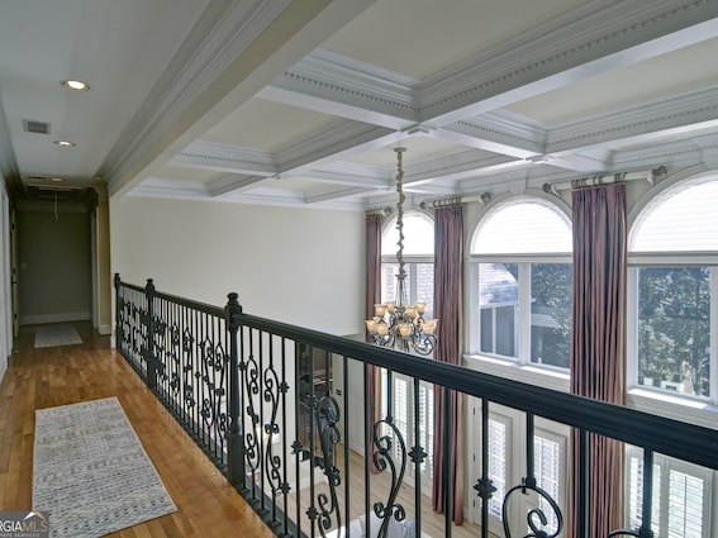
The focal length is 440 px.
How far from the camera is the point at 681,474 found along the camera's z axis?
406 cm

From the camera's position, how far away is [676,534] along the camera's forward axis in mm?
4087

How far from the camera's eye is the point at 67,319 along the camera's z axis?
9.15m

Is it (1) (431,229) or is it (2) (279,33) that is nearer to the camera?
(2) (279,33)

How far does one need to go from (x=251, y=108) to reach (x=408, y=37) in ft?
5.07

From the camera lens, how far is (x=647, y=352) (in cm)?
461

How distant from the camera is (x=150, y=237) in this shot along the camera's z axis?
21.2ft

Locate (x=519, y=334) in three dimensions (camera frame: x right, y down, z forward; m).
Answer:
(2.20, 0.90, 5.92)

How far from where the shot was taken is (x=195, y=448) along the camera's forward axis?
112 inches

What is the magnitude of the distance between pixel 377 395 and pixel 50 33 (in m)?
6.70

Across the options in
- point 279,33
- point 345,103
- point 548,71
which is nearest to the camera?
point 279,33

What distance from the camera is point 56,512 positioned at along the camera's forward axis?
216 cm

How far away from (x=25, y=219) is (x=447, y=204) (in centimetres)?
804

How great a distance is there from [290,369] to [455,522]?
12.5ft

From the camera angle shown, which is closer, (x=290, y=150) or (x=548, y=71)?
(x=548, y=71)

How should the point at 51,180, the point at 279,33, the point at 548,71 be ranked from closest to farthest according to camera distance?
the point at 279,33 < the point at 548,71 < the point at 51,180

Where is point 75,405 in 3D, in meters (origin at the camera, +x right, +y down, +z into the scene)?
(-2.29, 1.11, 3.63)

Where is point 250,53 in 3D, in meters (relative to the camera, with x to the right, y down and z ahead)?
(-0.51, -1.02, 2.10)

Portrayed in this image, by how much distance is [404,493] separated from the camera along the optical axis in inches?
258

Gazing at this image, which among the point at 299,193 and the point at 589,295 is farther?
the point at 299,193

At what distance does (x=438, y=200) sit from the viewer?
6.69 m

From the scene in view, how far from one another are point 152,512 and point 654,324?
480 cm

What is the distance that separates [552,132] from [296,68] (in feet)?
8.19
